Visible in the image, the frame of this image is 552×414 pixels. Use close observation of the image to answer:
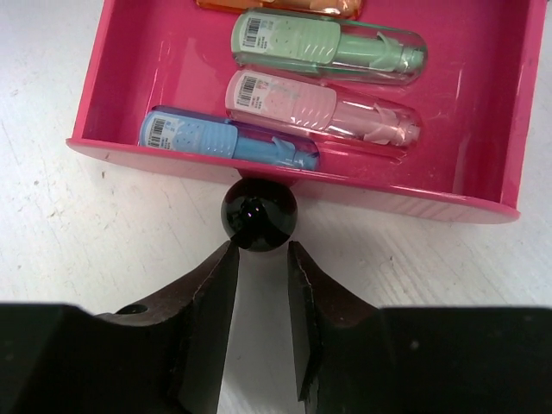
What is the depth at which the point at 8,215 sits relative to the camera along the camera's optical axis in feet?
0.62

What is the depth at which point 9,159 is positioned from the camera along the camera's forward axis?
7.75 inches

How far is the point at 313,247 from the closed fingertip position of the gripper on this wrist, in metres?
0.02

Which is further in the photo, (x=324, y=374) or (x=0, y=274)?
(x=0, y=274)

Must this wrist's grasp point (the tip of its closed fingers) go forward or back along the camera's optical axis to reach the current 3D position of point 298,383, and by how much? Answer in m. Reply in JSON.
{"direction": "back", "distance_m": 0.048}

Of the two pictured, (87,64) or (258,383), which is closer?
(258,383)

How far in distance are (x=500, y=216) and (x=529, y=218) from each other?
1.70 inches

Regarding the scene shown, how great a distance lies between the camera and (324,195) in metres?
0.14

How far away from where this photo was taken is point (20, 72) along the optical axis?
0.21m

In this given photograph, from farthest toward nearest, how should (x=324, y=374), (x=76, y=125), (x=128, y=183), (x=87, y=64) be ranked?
(x=87, y=64) > (x=128, y=183) > (x=76, y=125) > (x=324, y=374)

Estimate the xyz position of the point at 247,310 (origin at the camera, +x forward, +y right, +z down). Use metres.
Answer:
(0.153, -0.013, 0.045)

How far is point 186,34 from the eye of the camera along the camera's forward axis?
0.17 meters

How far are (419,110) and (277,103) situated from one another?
0.06 metres

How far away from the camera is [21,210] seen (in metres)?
0.19

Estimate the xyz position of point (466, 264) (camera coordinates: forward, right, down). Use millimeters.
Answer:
(139, 79, 22)

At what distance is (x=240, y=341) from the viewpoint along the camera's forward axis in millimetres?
151

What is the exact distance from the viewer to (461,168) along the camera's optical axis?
14.1 cm

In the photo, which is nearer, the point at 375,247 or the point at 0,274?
the point at 375,247

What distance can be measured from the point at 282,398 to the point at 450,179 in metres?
0.12

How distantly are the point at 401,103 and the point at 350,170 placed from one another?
37 mm

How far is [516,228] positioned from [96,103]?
7.23 inches

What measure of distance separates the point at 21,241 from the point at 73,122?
2.83 inches

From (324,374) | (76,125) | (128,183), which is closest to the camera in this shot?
(324,374)

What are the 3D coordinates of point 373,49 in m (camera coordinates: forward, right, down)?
(0.143, 0.041, -0.069)

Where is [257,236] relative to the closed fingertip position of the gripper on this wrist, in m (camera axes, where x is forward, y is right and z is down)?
(-0.023, -0.001, -0.007)

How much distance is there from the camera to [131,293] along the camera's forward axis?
0.17 m

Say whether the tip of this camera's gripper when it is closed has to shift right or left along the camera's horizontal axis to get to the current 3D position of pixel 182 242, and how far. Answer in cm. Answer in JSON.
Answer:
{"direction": "left", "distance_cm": 4.0}
